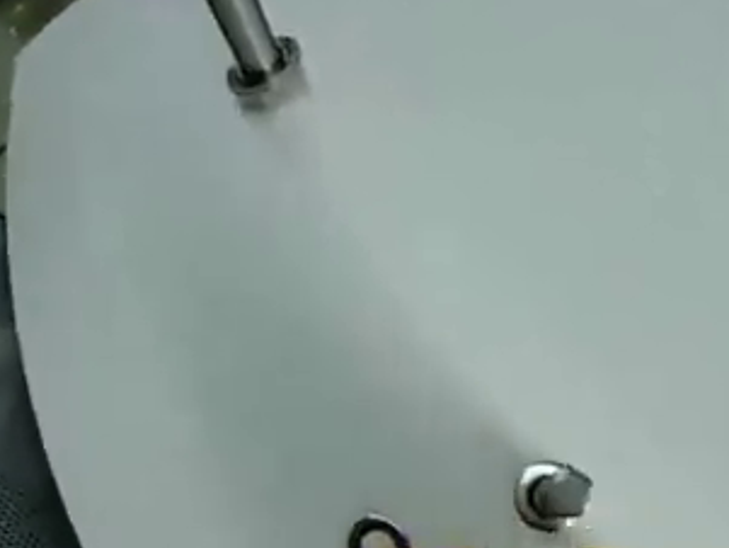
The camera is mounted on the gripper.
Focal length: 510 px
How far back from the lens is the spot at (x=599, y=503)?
Looks like 12.7 cm.
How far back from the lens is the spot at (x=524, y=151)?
Looks like 18.6 cm.
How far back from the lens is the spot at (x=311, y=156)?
Looks like 21.1 cm.
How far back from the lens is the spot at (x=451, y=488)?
Looks like 14.1 cm.
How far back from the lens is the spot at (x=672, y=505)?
Looks like 12.0 cm.
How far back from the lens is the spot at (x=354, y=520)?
Looks like 14.5 cm.
